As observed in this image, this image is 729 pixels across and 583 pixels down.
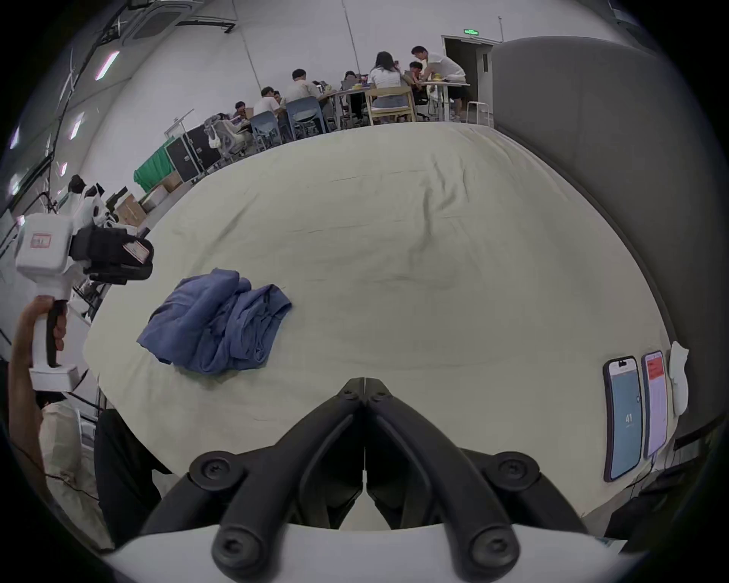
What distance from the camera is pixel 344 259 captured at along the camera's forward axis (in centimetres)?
32.5

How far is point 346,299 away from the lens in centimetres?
27.8

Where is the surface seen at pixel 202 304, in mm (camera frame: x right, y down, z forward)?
(-199, 16, 219)

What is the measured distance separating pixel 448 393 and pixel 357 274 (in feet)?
0.629

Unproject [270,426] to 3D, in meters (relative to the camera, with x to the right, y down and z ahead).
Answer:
(-0.102, 0.146, 0.192)

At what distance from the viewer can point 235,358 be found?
233mm

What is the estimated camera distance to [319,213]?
42.4cm

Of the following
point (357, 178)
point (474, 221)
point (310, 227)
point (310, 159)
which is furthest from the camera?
point (310, 159)

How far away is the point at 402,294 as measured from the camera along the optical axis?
0.269 m

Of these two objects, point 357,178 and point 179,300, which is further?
point 357,178

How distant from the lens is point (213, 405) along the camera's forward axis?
0.210 m

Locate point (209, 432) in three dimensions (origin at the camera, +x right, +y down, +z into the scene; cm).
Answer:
(-19.5, 17.7, 18.7)

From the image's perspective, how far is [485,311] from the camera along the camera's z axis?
0.234 m

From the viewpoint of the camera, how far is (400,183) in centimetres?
45.0

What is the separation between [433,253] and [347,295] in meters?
0.139

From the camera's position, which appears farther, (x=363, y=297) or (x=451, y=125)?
(x=451, y=125)

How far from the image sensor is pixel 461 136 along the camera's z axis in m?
0.672

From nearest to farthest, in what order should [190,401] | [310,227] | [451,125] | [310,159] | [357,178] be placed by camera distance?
[190,401] < [310,227] < [357,178] < [310,159] < [451,125]

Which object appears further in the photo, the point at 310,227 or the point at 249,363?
the point at 310,227

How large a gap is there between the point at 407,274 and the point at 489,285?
11.2 cm

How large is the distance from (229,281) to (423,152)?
641 mm

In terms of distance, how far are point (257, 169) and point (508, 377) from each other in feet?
3.654

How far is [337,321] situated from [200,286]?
0.195 metres
